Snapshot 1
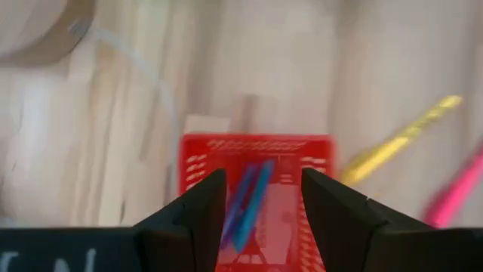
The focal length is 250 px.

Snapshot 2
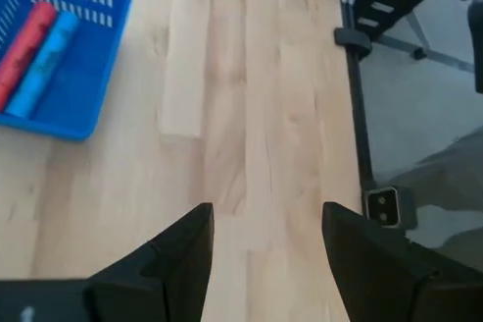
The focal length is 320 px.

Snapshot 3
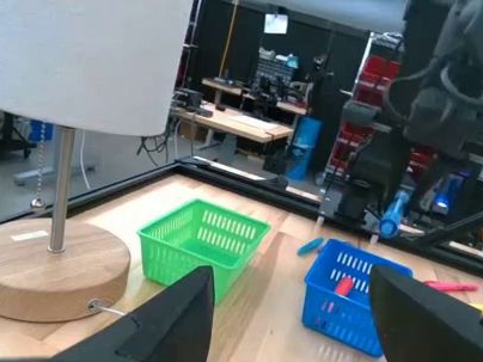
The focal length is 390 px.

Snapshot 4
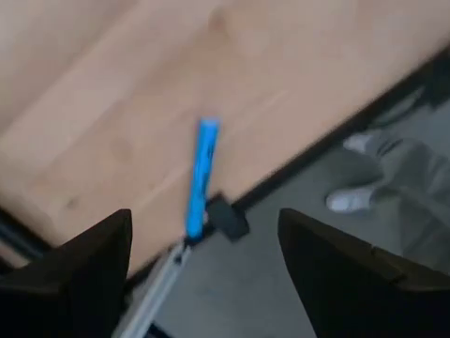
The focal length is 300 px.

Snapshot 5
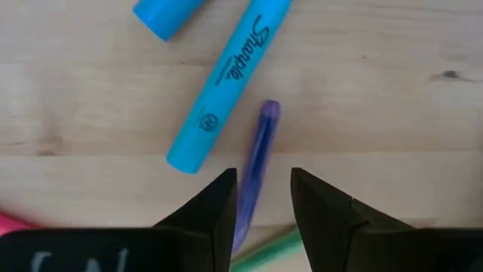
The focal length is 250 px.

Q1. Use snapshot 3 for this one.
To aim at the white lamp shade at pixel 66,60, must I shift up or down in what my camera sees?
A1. Up

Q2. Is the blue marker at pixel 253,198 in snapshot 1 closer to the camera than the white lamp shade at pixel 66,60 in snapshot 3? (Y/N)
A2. Y

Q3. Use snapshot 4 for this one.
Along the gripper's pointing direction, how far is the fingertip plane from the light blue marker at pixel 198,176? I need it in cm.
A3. Approximately 17.4 cm

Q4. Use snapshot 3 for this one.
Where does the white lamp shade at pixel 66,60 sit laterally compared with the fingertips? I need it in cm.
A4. 14.2 cm left

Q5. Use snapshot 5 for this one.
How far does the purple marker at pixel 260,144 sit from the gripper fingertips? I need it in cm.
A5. Approximately 3.1 cm

